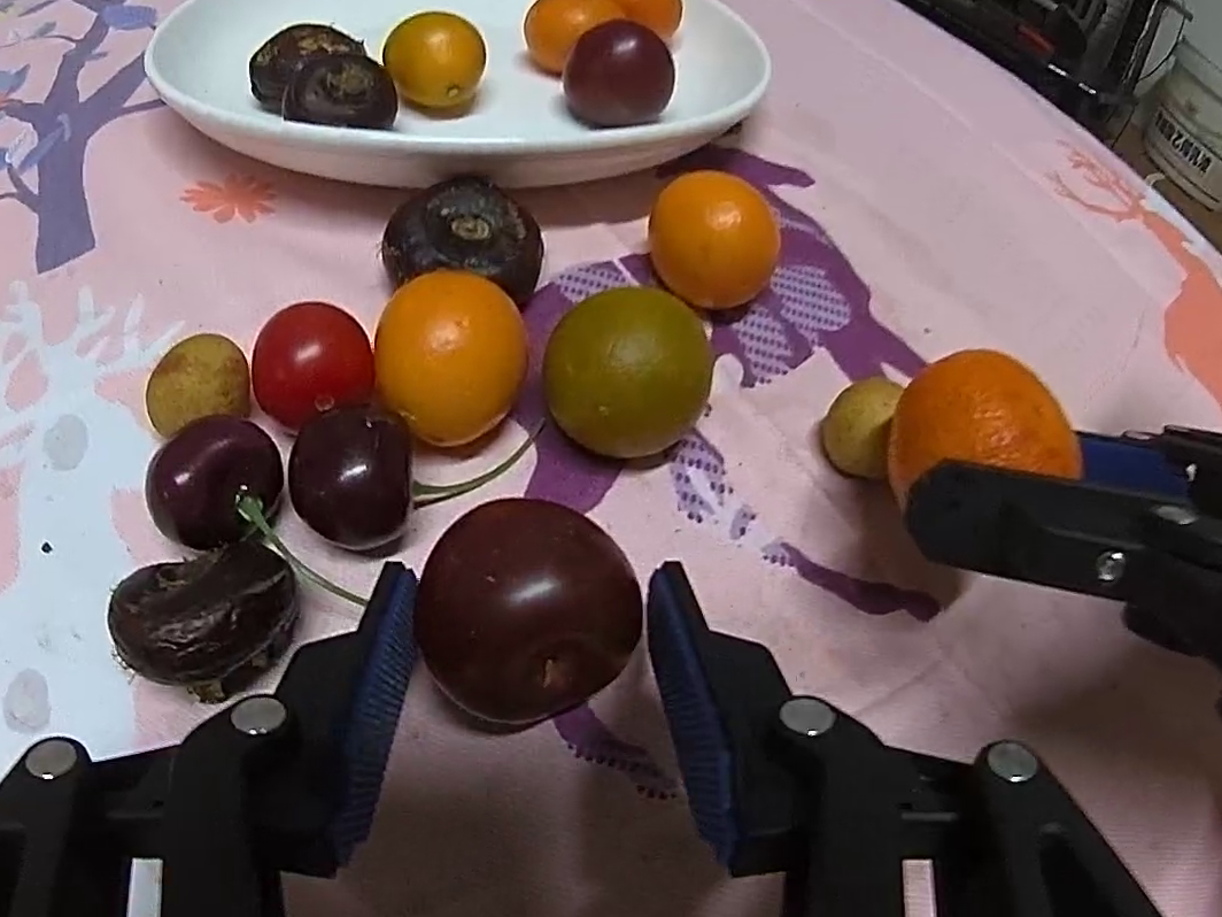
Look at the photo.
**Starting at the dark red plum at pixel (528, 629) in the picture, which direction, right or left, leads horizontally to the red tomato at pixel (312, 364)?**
left

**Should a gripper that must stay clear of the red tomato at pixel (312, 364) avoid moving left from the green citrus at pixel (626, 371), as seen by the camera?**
yes

